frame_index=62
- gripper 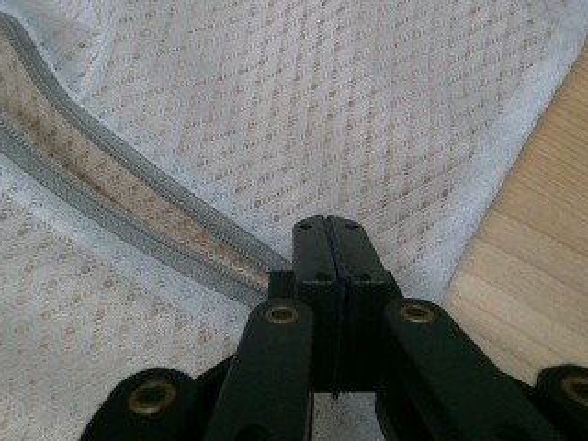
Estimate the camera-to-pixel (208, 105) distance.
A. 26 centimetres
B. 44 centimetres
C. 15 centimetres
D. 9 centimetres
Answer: C
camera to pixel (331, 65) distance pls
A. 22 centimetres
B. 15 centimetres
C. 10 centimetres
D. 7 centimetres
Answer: B
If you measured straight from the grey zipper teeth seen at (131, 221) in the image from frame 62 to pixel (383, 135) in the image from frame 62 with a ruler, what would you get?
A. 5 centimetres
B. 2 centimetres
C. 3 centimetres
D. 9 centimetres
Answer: D
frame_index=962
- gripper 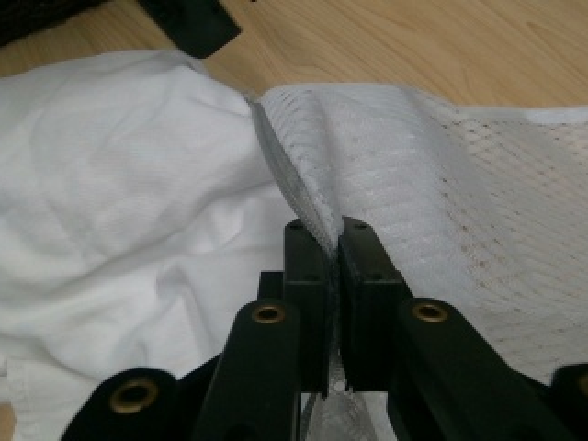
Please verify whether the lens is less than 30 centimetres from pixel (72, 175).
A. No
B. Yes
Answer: B
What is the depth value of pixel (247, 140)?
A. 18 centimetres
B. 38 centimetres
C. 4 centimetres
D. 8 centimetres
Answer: A
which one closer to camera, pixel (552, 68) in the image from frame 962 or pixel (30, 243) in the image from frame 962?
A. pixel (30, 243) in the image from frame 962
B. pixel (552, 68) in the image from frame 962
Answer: A
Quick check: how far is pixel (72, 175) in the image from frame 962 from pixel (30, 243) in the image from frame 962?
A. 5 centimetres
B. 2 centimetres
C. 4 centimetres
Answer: C
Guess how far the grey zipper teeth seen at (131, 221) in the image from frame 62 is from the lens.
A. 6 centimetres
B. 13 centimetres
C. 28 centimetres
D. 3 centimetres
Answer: B
